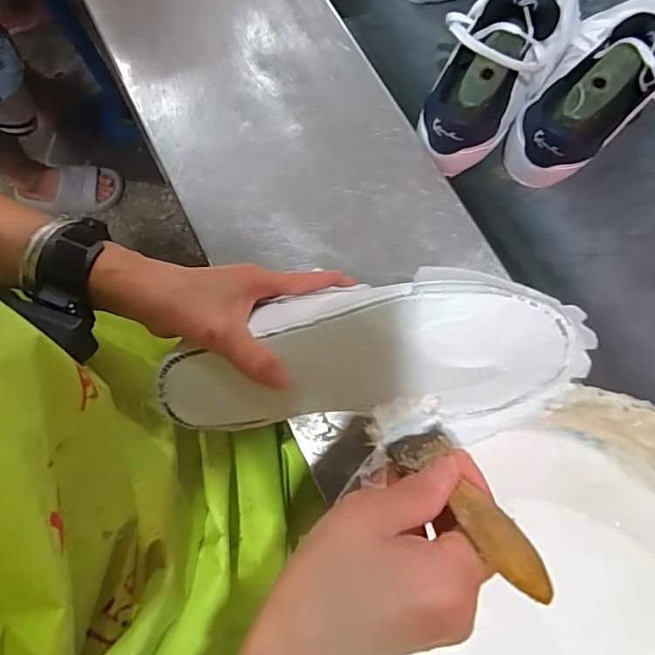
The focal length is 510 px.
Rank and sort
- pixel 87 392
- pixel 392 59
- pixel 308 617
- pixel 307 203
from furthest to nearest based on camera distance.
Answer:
pixel 392 59 > pixel 307 203 > pixel 87 392 > pixel 308 617

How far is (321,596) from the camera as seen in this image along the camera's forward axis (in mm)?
237

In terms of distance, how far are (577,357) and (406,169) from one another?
0.24m

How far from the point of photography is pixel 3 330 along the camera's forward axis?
0.22 m

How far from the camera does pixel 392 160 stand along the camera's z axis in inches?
19.19

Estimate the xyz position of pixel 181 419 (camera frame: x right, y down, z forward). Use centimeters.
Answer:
(-10.7, 6.3, 37.1)

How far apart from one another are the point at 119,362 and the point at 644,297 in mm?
482

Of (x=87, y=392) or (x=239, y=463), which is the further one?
(x=239, y=463)

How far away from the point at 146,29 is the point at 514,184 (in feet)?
1.42

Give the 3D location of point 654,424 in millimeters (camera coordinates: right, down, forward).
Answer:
(215, 59, 377)

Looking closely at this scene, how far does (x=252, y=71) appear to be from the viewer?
50.0cm

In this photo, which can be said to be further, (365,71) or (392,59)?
(392,59)

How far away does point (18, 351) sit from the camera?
221 millimetres

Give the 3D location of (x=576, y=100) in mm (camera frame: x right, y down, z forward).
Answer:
(215, -201, 439)

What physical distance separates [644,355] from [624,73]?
25.5 cm

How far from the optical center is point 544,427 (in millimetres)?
426

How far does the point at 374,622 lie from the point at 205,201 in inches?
14.77

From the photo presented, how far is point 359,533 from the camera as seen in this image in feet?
0.82

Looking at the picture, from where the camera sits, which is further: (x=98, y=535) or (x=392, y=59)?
(x=392, y=59)

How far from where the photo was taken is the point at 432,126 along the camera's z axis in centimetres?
46.4

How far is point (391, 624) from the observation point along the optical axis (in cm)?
23.7

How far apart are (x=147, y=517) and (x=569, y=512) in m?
0.31

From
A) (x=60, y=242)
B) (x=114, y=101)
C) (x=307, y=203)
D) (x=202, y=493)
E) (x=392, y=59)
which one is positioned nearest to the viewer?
(x=60, y=242)
